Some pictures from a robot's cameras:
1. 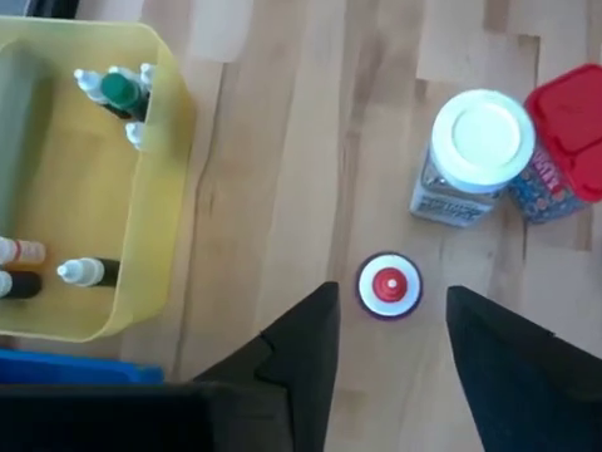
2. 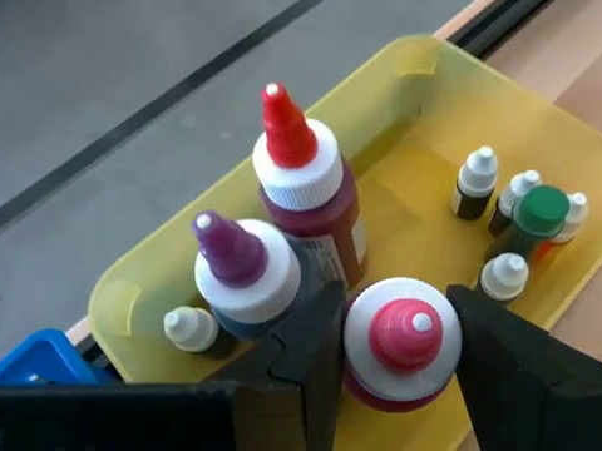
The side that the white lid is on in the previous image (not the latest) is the right.
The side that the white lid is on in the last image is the left.
